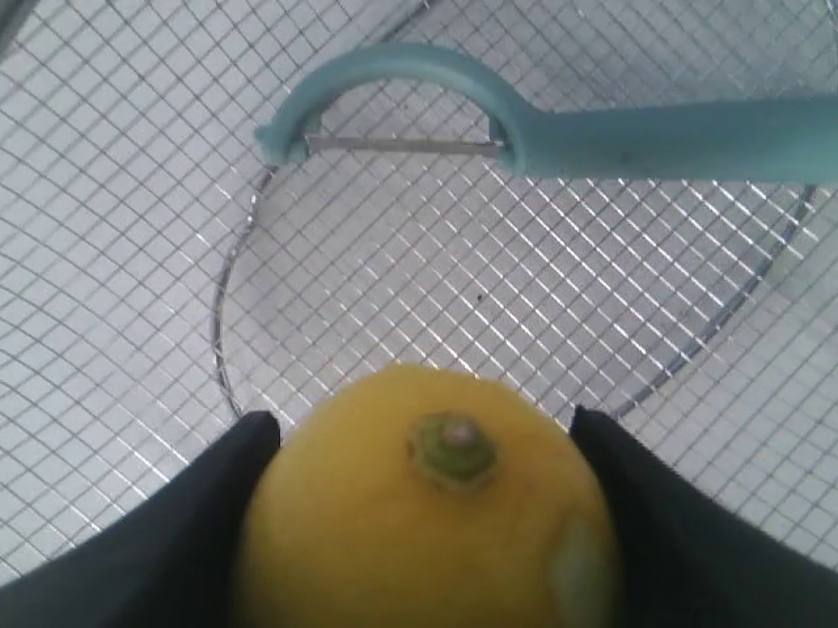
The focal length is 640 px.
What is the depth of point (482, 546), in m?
0.081
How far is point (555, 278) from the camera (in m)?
0.194
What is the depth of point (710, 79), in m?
0.192
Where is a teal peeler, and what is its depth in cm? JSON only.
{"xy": [778, 140], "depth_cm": 16.3}
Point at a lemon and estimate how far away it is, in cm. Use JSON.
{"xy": [426, 503], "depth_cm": 8.3}
